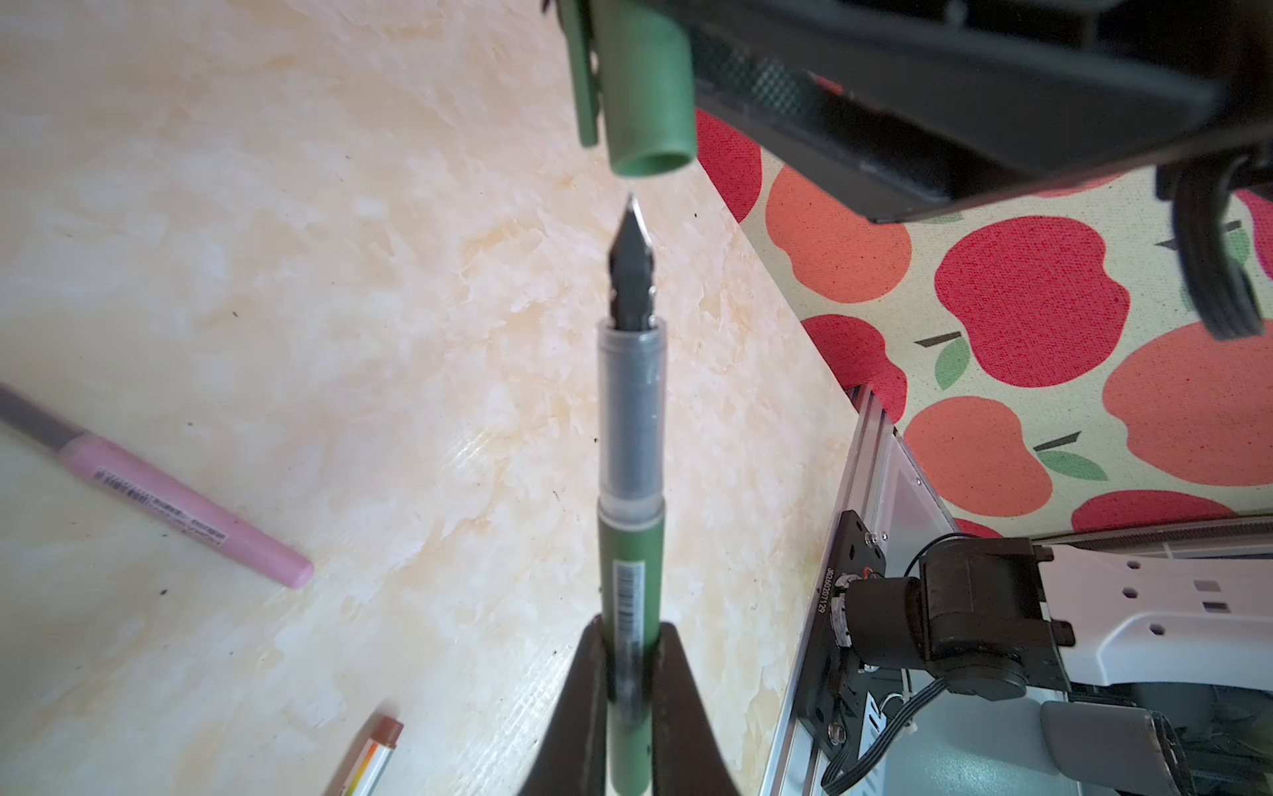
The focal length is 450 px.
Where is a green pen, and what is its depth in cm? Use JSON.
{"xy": [630, 625], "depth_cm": 7.9}
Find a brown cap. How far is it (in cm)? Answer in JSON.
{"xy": [386, 731], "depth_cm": 17.5}
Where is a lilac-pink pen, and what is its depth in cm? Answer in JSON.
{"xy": [267, 562], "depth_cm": 16.9}
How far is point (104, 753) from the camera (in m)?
0.137
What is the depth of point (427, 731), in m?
0.187
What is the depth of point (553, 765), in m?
0.060
